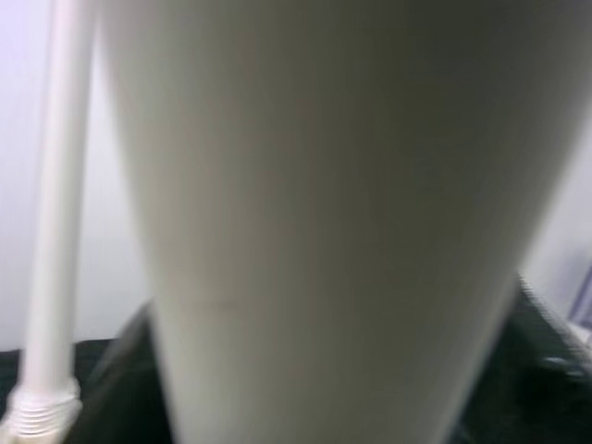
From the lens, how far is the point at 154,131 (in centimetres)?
7.4

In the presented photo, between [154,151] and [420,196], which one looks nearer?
[420,196]

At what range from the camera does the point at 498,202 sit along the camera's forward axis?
1.95 inches

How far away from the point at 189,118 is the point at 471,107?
0.036 meters

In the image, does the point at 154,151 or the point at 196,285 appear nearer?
the point at 196,285

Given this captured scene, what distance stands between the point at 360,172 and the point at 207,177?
0.065ft

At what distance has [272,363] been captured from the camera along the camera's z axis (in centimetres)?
5.9

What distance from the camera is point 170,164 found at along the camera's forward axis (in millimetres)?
66

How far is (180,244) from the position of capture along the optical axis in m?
0.056

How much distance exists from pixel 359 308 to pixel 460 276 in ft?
0.045

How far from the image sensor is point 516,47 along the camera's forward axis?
4.5cm

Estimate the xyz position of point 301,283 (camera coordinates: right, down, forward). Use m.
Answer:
(0.001, 0.008, 0.050)

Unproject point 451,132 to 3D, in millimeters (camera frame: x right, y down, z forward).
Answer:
(17, -10, 41)

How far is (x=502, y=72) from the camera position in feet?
0.143

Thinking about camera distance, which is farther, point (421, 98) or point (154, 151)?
point (154, 151)

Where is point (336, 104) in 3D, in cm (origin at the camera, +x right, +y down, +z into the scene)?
(0.4, -1.2, 4.0)

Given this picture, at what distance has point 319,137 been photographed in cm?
4.2

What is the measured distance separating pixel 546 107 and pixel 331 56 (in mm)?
43

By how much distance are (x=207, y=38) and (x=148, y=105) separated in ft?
0.142

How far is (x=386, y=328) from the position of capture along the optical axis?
5.2 cm
